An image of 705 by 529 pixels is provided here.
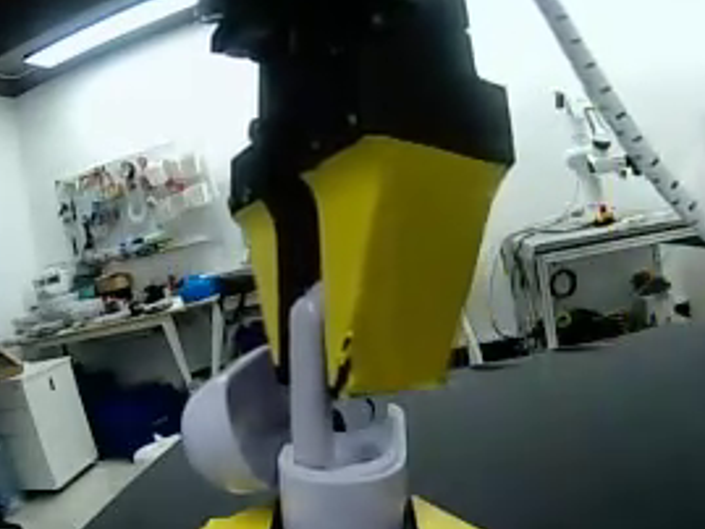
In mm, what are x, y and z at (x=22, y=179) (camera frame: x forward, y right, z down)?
(3452, -2373, -643)

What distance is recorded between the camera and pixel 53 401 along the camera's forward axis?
2416 mm

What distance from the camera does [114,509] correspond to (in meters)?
0.44

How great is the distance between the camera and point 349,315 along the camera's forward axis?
0.08 m

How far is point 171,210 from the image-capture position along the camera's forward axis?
10.665ft

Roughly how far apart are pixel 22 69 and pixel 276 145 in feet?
13.63

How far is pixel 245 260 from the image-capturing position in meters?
3.20

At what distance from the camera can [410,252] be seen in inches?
2.91

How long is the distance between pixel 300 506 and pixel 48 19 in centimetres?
370.1

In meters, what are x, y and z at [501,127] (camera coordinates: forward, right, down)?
(0.077, 0.022, -0.020)

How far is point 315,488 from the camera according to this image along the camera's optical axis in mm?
91

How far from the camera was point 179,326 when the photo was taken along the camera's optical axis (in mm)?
2990

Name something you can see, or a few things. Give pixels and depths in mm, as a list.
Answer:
- lid [221,420]: 107 mm
- white earbud [313,381]: 92 mm
- pale lavender earbud case [342,525]: 91 mm

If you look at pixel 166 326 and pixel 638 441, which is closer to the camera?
pixel 638 441

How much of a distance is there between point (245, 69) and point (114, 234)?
4.365ft

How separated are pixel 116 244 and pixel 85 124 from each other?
0.88 m

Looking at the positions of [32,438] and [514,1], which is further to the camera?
[514,1]
